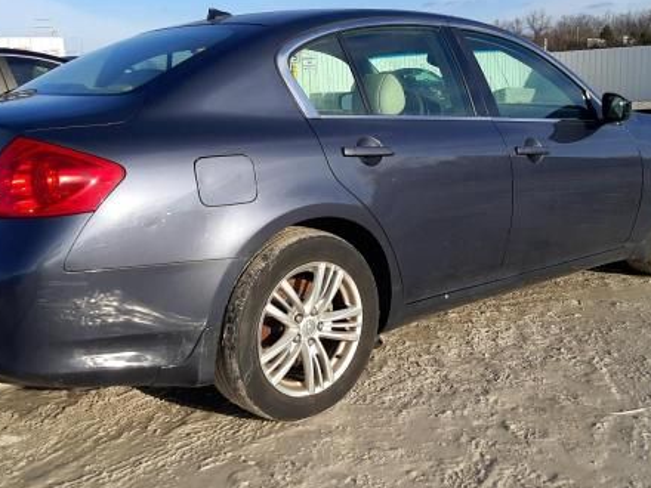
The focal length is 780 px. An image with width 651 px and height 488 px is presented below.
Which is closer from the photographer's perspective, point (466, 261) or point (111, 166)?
point (111, 166)

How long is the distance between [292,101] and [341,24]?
527 millimetres

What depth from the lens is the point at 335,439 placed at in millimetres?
2816

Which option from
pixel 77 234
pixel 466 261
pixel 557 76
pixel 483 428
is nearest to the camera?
pixel 77 234

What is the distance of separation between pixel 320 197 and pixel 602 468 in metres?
1.32

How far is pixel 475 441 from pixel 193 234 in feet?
4.04

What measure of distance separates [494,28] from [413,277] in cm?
148

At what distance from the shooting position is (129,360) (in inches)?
99.4

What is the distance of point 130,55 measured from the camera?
3303 mm

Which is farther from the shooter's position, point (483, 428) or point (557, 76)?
point (557, 76)

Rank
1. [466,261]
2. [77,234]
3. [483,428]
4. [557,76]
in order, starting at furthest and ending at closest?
1. [557,76]
2. [466,261]
3. [483,428]
4. [77,234]

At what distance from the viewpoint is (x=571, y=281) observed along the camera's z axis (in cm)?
476

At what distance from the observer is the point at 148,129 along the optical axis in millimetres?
2547

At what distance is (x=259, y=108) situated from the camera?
2.84m

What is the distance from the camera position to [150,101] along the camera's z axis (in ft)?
8.70

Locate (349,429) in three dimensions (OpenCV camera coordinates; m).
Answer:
(0.09, 0.68, 2.89)

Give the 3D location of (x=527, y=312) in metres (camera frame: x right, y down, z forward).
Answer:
(1.07, 0.36, 4.18)

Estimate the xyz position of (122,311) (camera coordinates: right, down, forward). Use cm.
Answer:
(-65, 21, 247)

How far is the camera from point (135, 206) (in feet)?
7.98

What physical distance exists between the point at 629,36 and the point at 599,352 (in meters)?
65.4

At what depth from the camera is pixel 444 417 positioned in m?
2.97

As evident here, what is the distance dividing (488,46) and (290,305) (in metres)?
1.79

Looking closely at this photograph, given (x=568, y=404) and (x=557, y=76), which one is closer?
(x=568, y=404)
